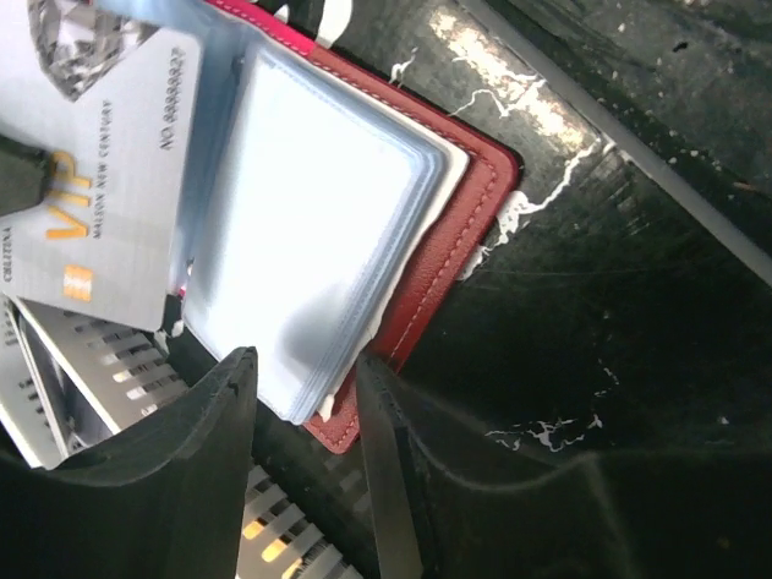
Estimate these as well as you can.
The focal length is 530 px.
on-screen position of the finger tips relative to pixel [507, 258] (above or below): Below
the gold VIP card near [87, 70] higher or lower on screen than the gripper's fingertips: Higher
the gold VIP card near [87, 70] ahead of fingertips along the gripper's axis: 0.044 m
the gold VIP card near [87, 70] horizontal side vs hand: Left
